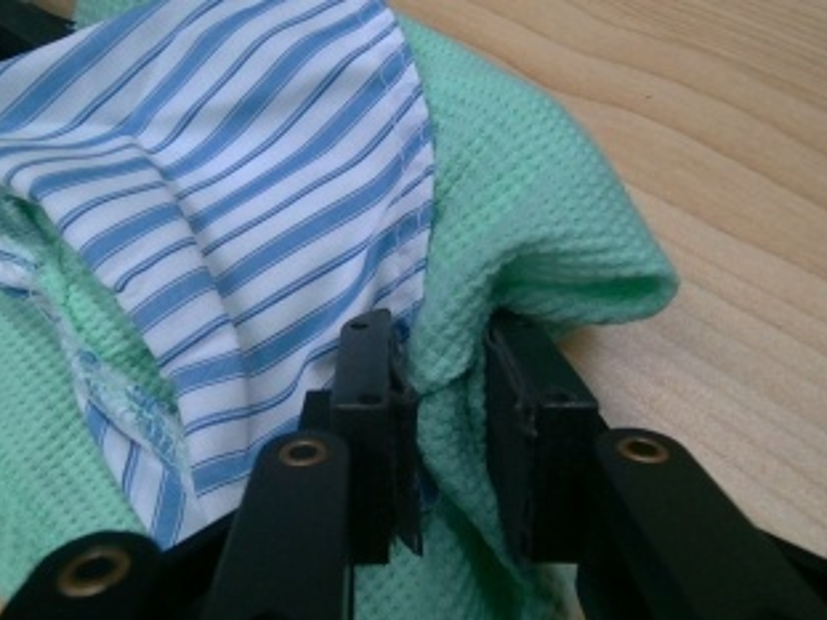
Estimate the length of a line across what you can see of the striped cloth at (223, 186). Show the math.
Physical size ≈ 8.1 cm
Edges: (48, 315), (409, 51)
Size in pixels = sqrt((409 - 48)^2 + (315 - 51)^2) = 447 px
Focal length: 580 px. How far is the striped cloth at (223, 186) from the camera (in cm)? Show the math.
Distance = focal length * physical size / size in pixels = 580 * 8.1 / 447 = 10.5 cm
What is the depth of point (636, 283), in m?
0.09
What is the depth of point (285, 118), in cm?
11.0
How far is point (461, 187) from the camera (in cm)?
9.5
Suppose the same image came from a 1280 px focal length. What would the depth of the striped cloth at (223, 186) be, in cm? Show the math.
Distance = focal length * physical size / size in pixels = 1280 * 8.1 / 447 = 23.2 cm
